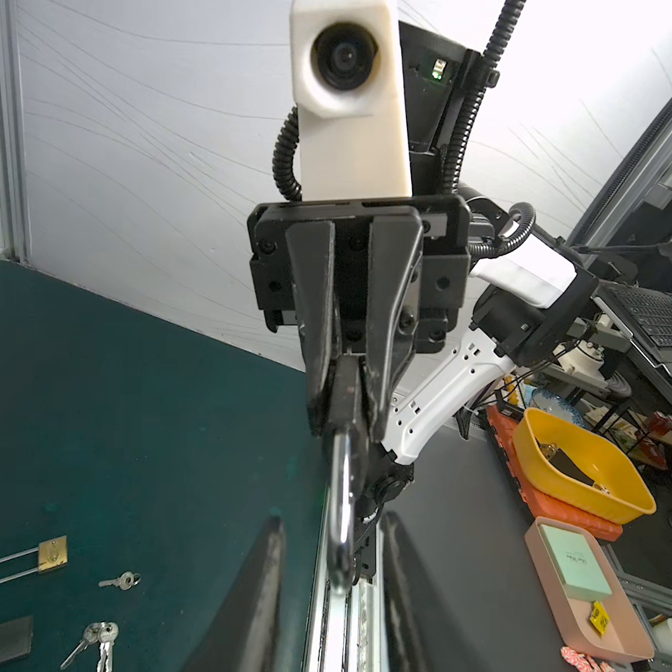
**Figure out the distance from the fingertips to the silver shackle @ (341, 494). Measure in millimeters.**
about 11mm

